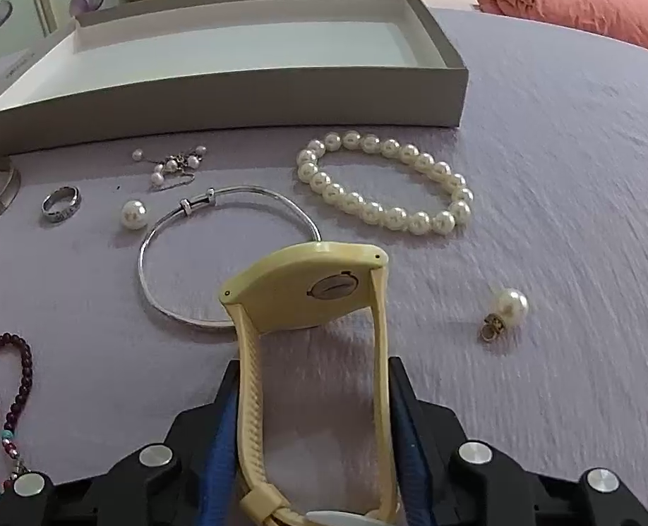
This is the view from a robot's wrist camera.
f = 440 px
Looking at the grey tray at (247, 102) and the yellow watch at (310, 292), the camera sits closer to the yellow watch.
Looking at the point at (48, 16) and the point at (454, 212), the camera sits closer to the point at (454, 212).
Looking at the point at (138, 433) and the point at (66, 308), the camera sits closer to the point at (138, 433).
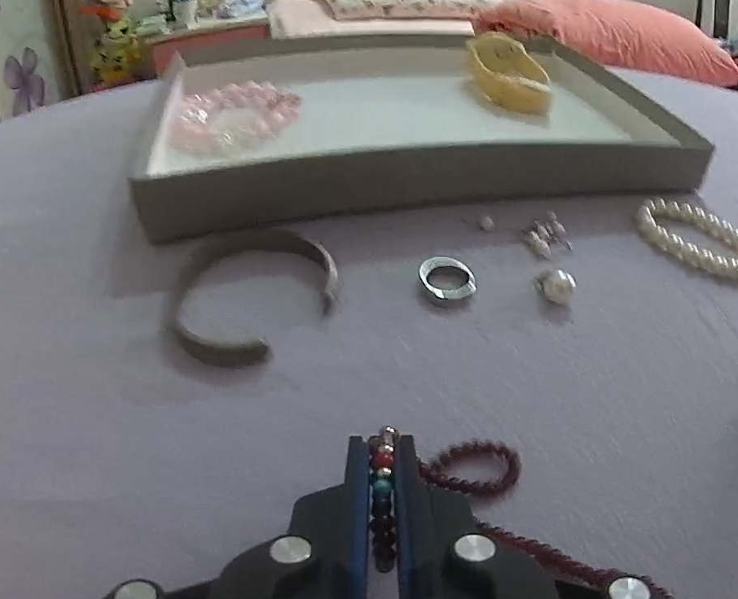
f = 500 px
Looking at the point at (393, 276) and the yellow watch at (509, 76), the camera sits closer to the point at (393, 276).
Looking at the point at (354, 98) and the point at (25, 507), the camera sits closer to the point at (25, 507).
Looking at the point at (300, 419) and the point at (364, 23), the camera sits closer to the point at (300, 419).
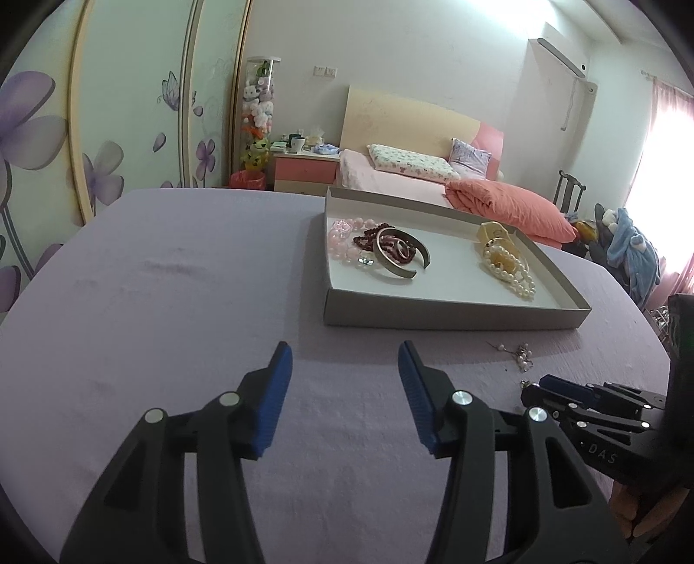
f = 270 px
Looking at the bed at (412, 182) and the grey jewelry tray at (434, 313), the camera sits closer to the grey jewelry tray.
Looking at the point at (225, 150) and the point at (551, 244), the camera sits closer to the point at (551, 244).
Looking at the point at (337, 91) and the point at (283, 198), the camera sits closer to the point at (283, 198).
